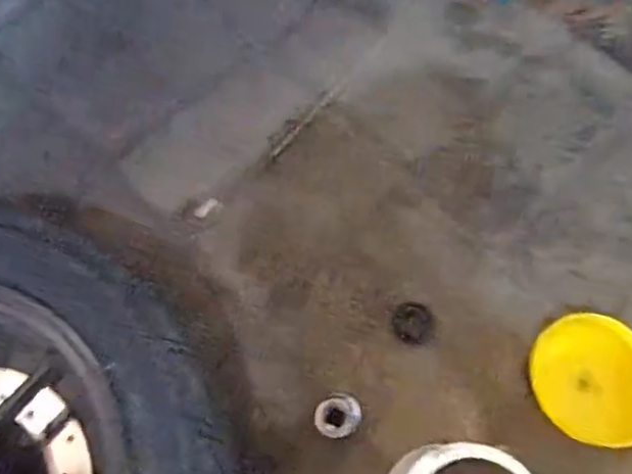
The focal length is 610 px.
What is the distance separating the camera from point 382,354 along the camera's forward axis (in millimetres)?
533

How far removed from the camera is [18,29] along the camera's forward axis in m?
0.621

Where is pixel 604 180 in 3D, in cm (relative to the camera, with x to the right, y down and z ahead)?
(27.6, -5.4, 60.5)

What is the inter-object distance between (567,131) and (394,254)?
0.217 meters

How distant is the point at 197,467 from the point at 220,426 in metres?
0.031

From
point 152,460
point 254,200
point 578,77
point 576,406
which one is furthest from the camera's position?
point 578,77

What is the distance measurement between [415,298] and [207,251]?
190mm

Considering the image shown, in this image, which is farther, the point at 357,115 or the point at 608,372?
the point at 357,115

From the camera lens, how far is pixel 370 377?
52.6 centimetres

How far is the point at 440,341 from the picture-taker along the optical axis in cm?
54.2

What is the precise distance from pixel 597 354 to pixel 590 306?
0.054 m

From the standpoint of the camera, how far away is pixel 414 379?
53.1cm

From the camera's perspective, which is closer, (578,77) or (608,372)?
(608,372)

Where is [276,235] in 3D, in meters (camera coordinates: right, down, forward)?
(-0.037, -0.001, 0.566)

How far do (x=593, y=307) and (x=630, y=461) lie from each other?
0.425ft

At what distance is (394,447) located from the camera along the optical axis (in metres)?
0.508

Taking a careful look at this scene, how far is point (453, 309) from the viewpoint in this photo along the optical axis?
1.805 feet

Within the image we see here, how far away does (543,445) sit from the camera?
1.690 feet

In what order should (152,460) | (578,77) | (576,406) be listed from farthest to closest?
(578,77) > (576,406) > (152,460)

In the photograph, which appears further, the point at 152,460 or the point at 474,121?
the point at 474,121

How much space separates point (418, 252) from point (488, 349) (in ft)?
0.340

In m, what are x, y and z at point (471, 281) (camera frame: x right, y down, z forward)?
(0.139, 0.040, 0.560)

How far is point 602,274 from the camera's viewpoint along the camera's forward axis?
0.577m
